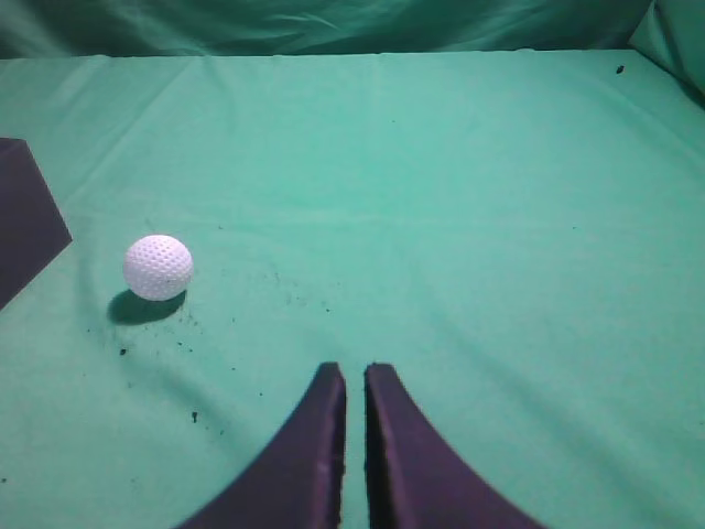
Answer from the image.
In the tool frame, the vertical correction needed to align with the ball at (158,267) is 6.8 centimeters down.
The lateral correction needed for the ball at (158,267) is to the left.
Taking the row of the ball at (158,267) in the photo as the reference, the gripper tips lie below it.
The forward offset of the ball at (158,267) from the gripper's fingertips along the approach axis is 18.2 centimeters.
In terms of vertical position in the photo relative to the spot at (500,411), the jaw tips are further up.
